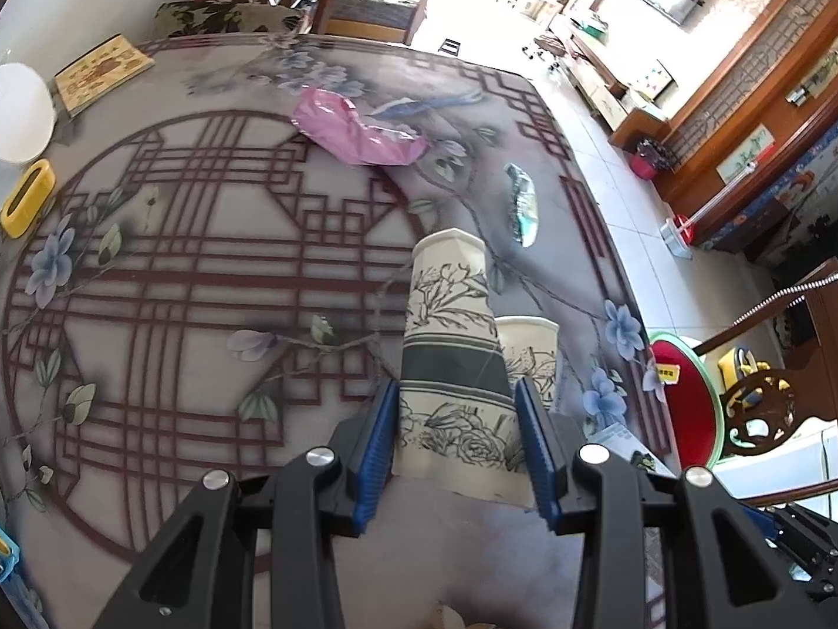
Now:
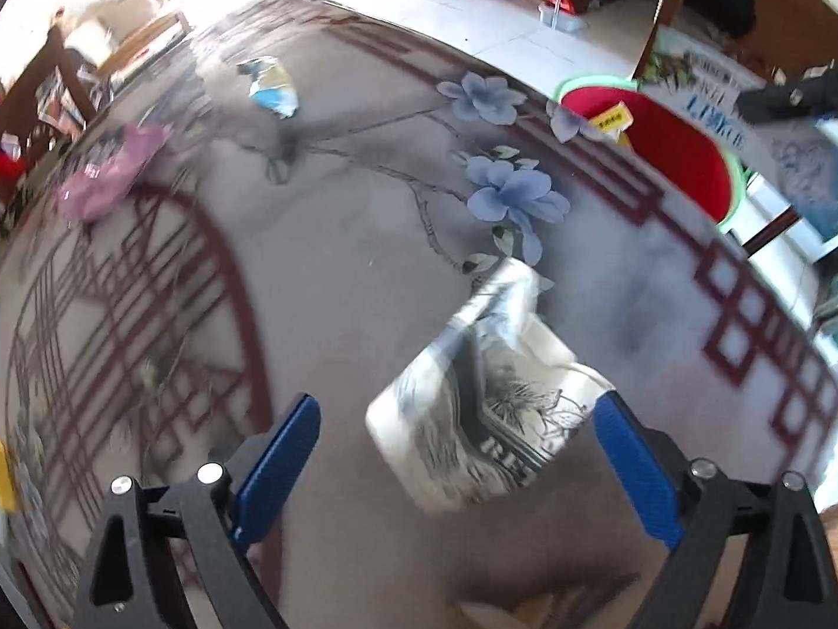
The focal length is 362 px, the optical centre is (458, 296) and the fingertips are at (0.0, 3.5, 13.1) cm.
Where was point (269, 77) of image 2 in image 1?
[530, 207]
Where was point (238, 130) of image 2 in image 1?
[479, 211]
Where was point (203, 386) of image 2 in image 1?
[373, 378]
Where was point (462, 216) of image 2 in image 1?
[578, 400]
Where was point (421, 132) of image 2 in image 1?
[583, 328]
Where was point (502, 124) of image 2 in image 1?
[623, 357]
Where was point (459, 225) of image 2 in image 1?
[574, 404]
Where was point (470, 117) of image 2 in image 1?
[611, 340]
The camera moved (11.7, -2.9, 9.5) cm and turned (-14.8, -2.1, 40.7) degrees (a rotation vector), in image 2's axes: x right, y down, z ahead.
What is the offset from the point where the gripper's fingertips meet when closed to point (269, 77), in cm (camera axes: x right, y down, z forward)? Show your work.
Match in image 1: (530, 207)
Lens distortion: too large to triangulate
Depth by eye ≈ 20.5 cm
Right of the camera ≈ -14.0 cm
Down from the camera ≈ -16.2 cm
From the fingertips = (right, down, depth) − fingertips = (-14.0, -16.2, 20.5) − (0.0, 3.5, 13.1) = (-14.0, -19.7, 7.4) cm
Between the fingers? no
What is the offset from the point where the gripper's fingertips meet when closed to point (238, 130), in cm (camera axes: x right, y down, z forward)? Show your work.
Match in image 1: (479, 211)
Lens distortion: too large to triangulate
Depth by eye ≈ 22.3 cm
Right of the camera ≈ -17.3 cm
Down from the camera ≈ -13.0 cm
From the fingertips = (right, down, depth) − fingertips = (-17.3, -13.0, 22.3) − (0.0, 3.5, 13.1) = (-17.3, -16.5, 9.2) cm
Between the fingers? no
